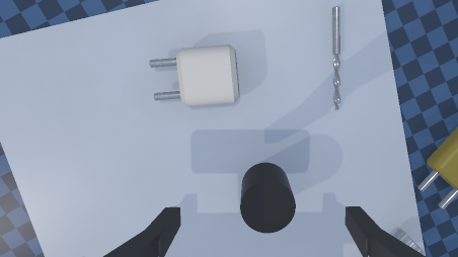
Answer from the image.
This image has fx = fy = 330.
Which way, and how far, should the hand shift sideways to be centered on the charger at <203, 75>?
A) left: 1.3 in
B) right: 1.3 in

A

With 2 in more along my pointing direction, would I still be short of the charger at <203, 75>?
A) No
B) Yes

A

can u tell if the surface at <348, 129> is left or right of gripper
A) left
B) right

B

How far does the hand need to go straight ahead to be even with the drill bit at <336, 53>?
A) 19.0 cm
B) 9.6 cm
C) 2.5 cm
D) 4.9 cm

D

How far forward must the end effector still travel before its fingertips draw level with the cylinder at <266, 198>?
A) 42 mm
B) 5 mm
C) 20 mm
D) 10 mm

C

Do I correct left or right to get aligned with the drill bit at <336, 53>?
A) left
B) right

B

